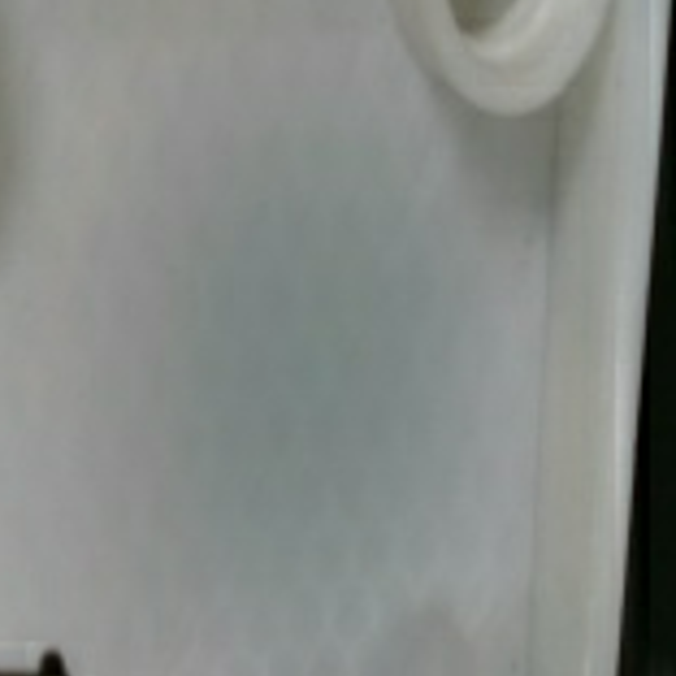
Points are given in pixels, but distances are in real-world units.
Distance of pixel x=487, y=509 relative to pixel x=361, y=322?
3.9 centimeters

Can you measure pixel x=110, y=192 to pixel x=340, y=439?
5.5 centimeters

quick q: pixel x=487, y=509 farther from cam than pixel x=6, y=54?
yes

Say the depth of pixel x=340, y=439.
14.7 centimeters

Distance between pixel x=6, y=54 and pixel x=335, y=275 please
6.7 centimeters

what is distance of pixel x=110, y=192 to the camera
13.3 centimeters

